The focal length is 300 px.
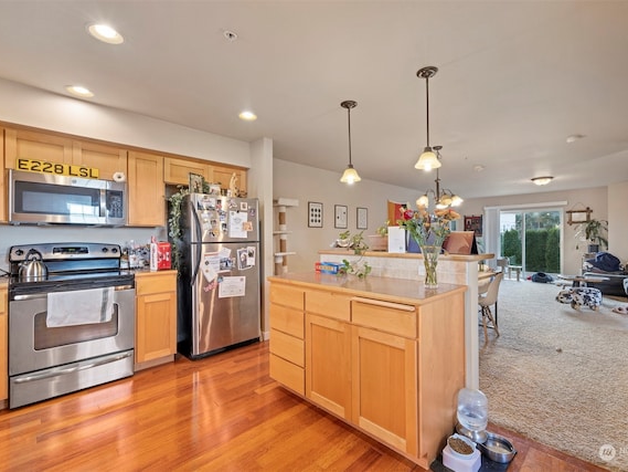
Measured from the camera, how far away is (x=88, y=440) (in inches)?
75.5

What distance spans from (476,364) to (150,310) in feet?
9.32

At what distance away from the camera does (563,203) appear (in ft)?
24.0

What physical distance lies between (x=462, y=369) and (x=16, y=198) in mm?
3621

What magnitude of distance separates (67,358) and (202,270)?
4.00ft

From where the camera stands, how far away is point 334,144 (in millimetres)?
3871

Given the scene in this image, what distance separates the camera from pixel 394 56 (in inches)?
77.7

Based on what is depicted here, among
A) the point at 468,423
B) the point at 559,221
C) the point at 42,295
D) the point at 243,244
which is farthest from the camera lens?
the point at 559,221

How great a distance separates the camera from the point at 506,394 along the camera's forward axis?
2.24m

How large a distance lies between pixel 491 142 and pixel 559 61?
1.77 meters

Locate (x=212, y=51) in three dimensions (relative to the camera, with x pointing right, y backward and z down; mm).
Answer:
(-660, -1983, -1210)

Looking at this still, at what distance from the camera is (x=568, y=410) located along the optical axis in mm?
1993

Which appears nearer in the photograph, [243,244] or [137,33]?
[137,33]

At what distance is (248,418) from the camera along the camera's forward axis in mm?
2087

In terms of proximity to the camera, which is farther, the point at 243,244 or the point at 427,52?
the point at 243,244

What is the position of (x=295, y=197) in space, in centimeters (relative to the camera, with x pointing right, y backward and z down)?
(-29, -482, -63)

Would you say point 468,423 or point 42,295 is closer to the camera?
point 468,423

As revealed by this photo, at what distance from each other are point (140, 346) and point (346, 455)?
2155mm

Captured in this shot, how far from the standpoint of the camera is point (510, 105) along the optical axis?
2.64 m

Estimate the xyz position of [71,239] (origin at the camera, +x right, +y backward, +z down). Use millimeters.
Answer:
(-2303, -2945, 31)

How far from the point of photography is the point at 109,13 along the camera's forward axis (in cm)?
168

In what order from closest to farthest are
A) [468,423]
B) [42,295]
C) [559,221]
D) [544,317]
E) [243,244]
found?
1. [468,423]
2. [42,295]
3. [243,244]
4. [544,317]
5. [559,221]

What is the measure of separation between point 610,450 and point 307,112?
129 inches
